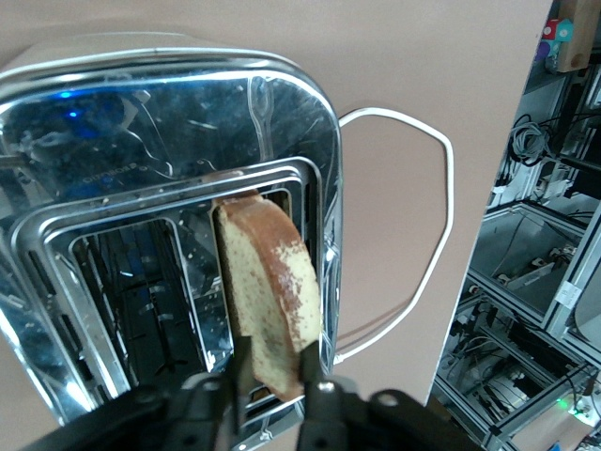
> Find the real distance, not the image one, between the spot at pixel (582, 334) and the toaster at (179, 141). Measure in inches. Just the number.
57.8
> Who is nearer to the camera, the spot at pixel (552, 186) or the toaster at (179, 141)?
toaster at (179, 141)
> Guess how far the spot at pixel (60, 24) is from the lens. Measure in inches. Just the number.
9.3
> Is the spot at pixel (422, 172) or is the spot at pixel (582, 334) the farther one from the camera?
spot at pixel (582, 334)
> How far is the spot at pixel (112, 301) from me, looking through this camera? Measure in inches. Just the number.
6.2
> Which is closer to where the photo was taken from, the spot at pixel (57, 212) or the spot at pixel (23, 50)?
spot at pixel (57, 212)
> Please give distance of the spot at pixel (552, 186) from the spot at pixel (112, 301). Measure in inches. Just the number.
96.2
